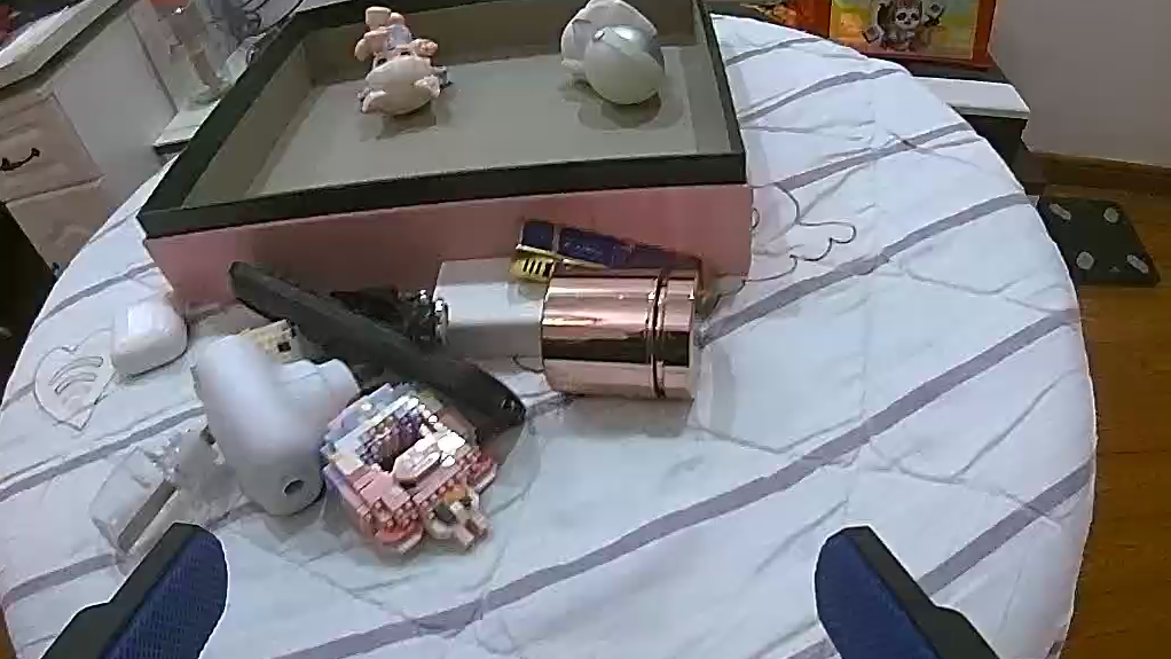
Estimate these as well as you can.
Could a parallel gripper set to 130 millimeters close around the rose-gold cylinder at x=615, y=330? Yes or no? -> yes
